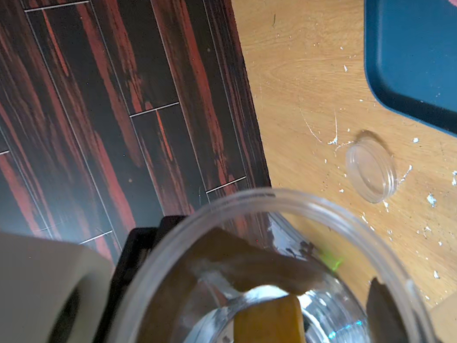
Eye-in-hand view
Would the jaws have to travel up or down in the wrist-cam image to be aimed directly at the blue tray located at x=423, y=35? Tell me briefly.
Up, toward the blue tray.
How far does the blue tray lie from the point of view of this shot? A rough figure will do. Tell me briefly.
It's about 9 inches away.
Please say if the blue tray is on the left or right of the tool. Tell me briefly.
Easy: right.
